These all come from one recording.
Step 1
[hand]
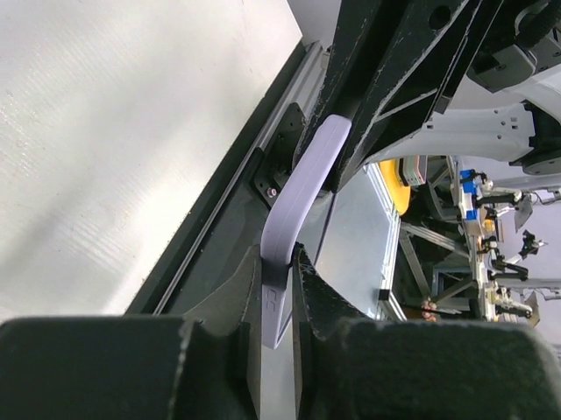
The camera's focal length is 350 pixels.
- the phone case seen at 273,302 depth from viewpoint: 5 inches
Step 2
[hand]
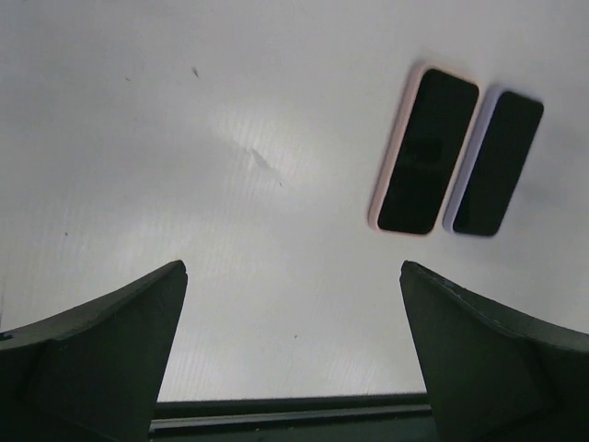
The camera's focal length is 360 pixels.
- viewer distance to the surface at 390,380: 17 inches
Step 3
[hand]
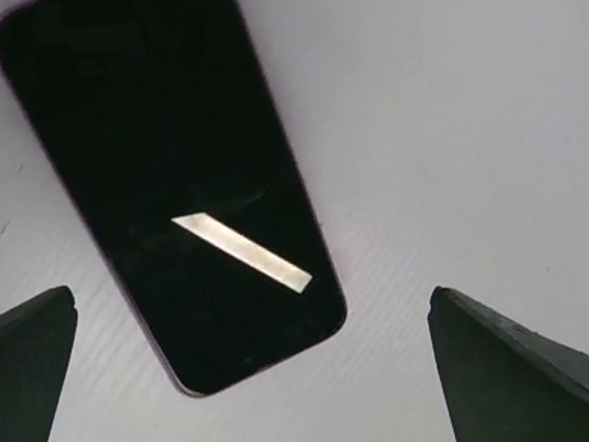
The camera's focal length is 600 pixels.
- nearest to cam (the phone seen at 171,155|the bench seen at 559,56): the phone
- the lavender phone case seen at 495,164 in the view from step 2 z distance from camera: 14 inches
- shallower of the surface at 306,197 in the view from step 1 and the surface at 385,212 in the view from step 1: the surface at 306,197 in the view from step 1
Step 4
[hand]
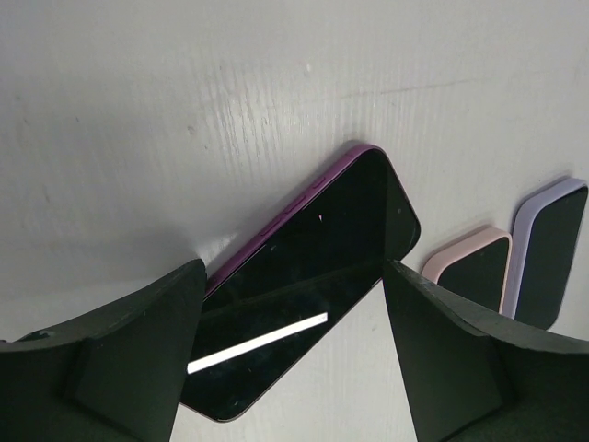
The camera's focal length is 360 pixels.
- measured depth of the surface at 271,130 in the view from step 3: 8 inches
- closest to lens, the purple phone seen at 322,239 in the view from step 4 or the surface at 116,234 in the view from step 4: the surface at 116,234 in the view from step 4
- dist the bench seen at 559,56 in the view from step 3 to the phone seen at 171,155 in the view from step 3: 6 inches
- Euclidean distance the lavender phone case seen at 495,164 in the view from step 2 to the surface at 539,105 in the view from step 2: 3 inches
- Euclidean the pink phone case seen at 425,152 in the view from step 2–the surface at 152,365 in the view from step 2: 11 inches
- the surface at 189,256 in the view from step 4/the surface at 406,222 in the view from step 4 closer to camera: the surface at 189,256 in the view from step 4
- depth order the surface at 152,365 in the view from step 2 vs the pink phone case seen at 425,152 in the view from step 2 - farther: the pink phone case seen at 425,152 in the view from step 2
